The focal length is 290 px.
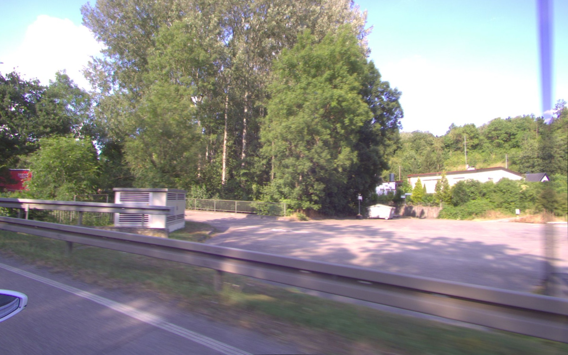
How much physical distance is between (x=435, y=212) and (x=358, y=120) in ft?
95.9

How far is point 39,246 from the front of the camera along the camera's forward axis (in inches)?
266

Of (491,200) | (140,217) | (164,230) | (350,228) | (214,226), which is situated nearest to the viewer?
(164,230)

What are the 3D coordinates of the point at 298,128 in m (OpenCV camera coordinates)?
(0.97, -3.71, 20.45)

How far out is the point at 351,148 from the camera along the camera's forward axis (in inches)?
987

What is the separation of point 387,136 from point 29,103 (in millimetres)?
32308

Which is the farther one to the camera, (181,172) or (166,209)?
(181,172)

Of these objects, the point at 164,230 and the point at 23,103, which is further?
the point at 23,103

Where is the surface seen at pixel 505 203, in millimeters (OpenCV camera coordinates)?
(28888, 2647, 37956)

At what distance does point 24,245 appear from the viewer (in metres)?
6.68

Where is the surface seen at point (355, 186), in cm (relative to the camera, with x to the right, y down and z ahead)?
(692, 35, 2811)

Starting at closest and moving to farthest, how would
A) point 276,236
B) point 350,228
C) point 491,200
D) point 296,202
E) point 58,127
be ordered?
1. point 276,236
2. point 350,228
3. point 296,202
4. point 58,127
5. point 491,200

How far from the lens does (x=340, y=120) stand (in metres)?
22.3

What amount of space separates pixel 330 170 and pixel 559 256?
13.3m

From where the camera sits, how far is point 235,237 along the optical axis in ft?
42.0

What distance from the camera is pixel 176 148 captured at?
15.6 meters

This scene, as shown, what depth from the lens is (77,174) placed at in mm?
16812

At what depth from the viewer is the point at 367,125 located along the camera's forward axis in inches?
1067

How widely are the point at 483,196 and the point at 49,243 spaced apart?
156 feet

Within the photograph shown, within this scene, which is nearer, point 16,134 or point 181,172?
point 181,172

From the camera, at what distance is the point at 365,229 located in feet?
56.9

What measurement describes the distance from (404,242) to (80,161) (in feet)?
60.6

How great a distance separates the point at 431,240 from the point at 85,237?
522 inches
